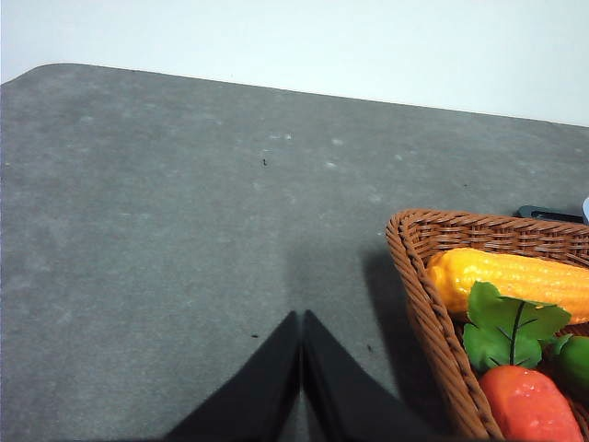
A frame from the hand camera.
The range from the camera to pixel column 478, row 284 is 0.229 metres.
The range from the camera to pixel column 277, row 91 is 0.714 metres.
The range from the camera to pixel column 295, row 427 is 0.223 metres.
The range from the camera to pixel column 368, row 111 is 0.692 metres.
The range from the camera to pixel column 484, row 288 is 0.227 metres.
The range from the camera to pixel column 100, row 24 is 0.649 metres.
